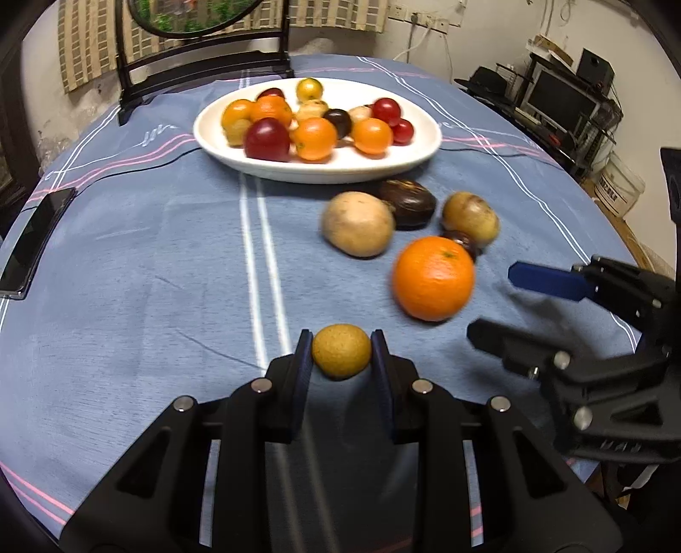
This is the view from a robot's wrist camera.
> Check: the spot at (447, 224) nearer than 10 cm to camera? True or false?
false
> If you measured from the camera, how much farther would the spot at (384, 196) be than the spot at (196, 285)? Use a full sentence.
Measured from the camera, the spot at (384, 196) sits behind the spot at (196, 285) by 3.8 cm.
> Is it the spot at (295, 330) or the spot at (315, 423) that's farther from the camera? Use a full sentence.
Looking at the spot at (295, 330) and the spot at (315, 423), the one further back is the spot at (295, 330).
> Measure the straight-line distance from the spot at (324, 301) to the spot at (315, 423). Use a full sentence.
The 3D distance between the spot at (324, 301) and the spot at (315, 423) comes to 6.6 cm.
> Measure the spot at (447, 224) to the spot at (196, 285), straight line. Use a full sentence.
The straight-line distance between the spot at (447, 224) and the spot at (196, 285) is 16.8 cm.
> Please tell me the depth of the spot at (324, 301) as seen from the camera. Use a full sentence.
The estimated depth of the spot at (324, 301) from the camera is 14.4 cm.
